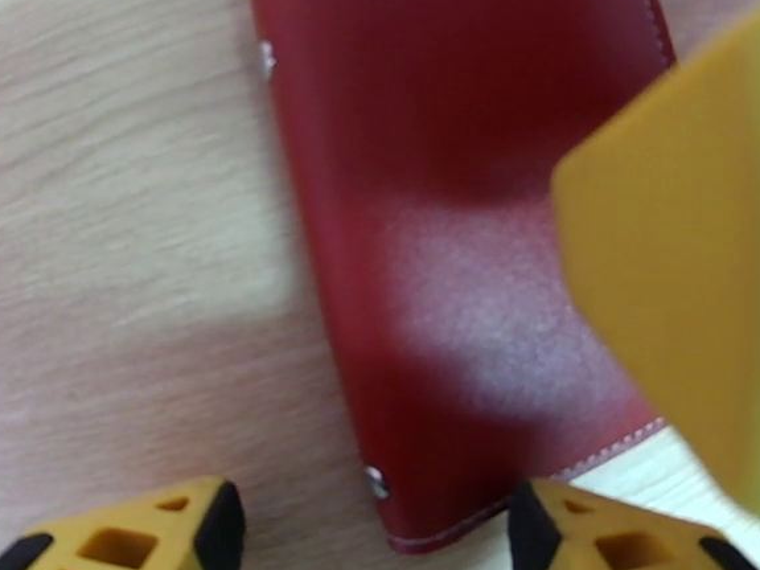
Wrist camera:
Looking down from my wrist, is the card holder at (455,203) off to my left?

no

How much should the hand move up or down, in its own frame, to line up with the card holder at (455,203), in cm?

up by 5 cm

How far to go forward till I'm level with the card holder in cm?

approximately 2 cm

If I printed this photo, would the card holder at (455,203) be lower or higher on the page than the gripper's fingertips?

higher

